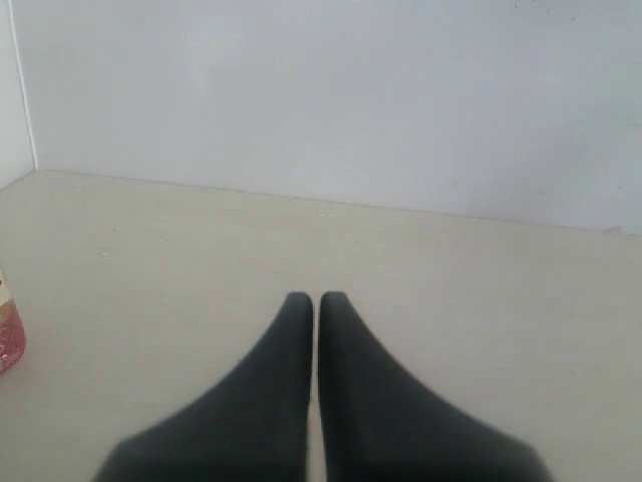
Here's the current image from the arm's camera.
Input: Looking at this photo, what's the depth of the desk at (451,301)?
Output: ~19.9 inches
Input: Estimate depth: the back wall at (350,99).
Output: ~25.2 inches
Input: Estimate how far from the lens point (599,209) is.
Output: ~26.4 inches
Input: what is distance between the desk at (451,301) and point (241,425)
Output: ~18.5 inches
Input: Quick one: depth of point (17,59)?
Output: ~26.7 inches
